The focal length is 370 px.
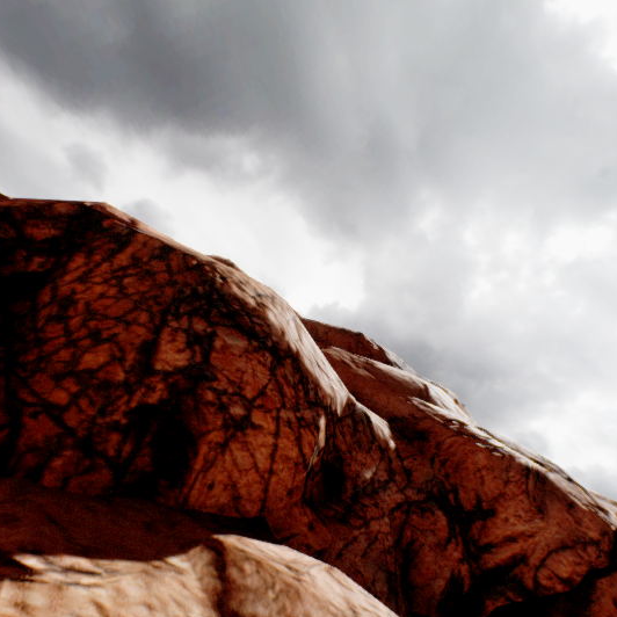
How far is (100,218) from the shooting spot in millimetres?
9893

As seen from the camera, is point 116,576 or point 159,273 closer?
point 116,576

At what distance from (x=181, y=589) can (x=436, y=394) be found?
685 inches

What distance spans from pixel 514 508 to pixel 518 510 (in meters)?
0.17

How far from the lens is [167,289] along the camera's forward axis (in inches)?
346

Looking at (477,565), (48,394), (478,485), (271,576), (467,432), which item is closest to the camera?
(271,576)

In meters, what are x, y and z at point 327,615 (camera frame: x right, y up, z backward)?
(0.32, -5.03, -5.72)

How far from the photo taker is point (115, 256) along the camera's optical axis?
930 centimetres

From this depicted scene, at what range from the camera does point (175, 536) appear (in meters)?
6.67

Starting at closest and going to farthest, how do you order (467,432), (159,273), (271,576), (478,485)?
(271,576), (159,273), (478,485), (467,432)

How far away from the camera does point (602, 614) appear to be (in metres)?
11.7

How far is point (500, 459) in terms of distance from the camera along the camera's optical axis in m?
13.2

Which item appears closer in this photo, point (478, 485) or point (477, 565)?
point (477, 565)

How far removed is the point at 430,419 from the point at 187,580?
41.3ft

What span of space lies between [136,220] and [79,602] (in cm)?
1032

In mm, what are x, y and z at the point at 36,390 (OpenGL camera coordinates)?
(-5077, -1568, -7084)

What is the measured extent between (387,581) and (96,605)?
827 cm

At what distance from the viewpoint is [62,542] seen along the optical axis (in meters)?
5.19

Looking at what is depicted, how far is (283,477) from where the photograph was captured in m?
9.05

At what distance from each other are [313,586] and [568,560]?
1115 cm

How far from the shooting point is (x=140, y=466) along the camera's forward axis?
7.36 meters

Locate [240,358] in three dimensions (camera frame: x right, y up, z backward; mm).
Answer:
(-1630, -1269, -9043)

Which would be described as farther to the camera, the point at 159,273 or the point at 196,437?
the point at 159,273
